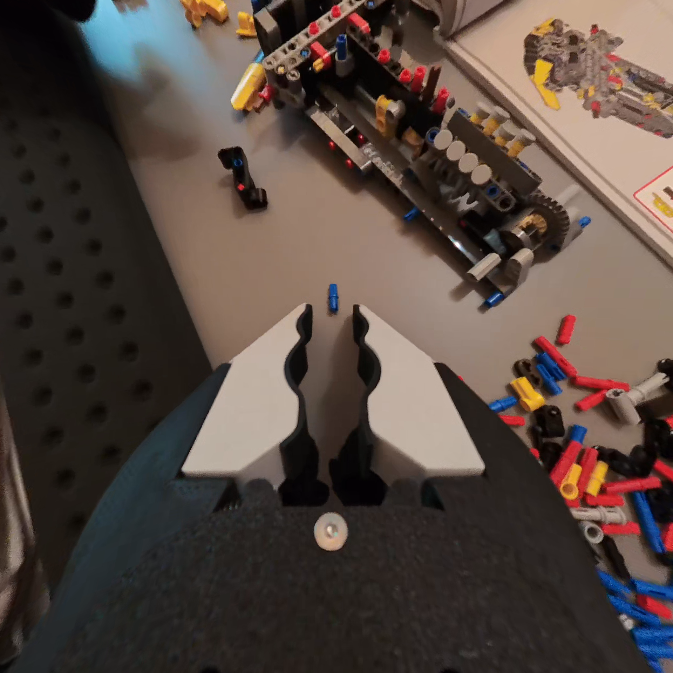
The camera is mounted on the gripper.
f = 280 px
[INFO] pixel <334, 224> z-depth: 171 mm.
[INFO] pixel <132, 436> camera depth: 134 mm.
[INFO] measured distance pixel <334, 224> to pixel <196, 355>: 109 mm.
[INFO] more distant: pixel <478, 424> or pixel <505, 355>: Pixel <505, 355>.
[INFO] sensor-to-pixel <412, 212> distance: 157 mm.
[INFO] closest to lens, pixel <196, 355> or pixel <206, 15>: Pixel <196, 355>.
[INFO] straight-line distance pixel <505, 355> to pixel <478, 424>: 92 mm.
